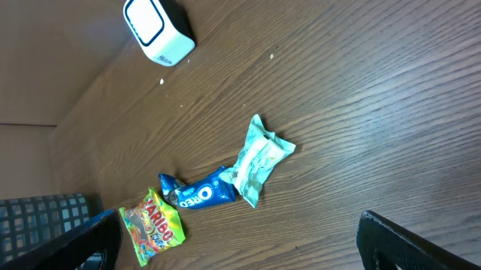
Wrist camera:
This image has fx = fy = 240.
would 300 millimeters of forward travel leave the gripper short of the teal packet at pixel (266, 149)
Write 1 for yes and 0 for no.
0
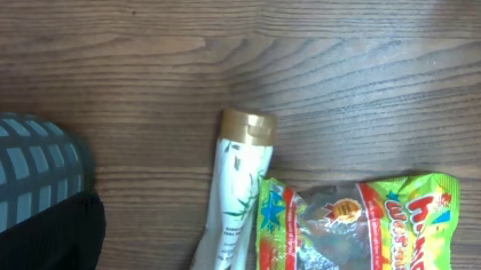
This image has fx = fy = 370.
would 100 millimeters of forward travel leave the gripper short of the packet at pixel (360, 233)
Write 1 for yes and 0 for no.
1
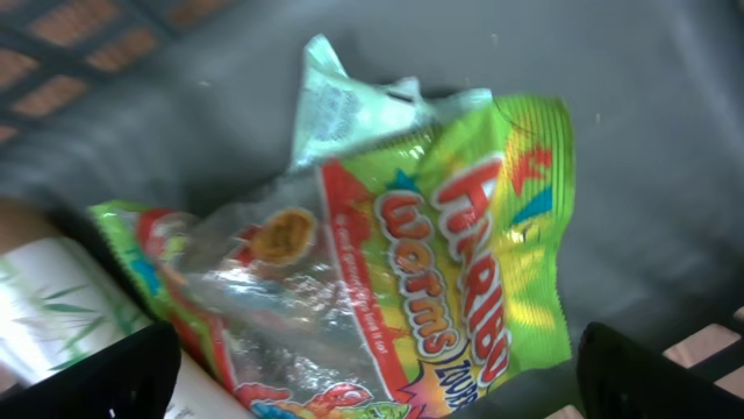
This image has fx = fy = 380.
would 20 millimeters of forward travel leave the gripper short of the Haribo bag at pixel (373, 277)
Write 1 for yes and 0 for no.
1
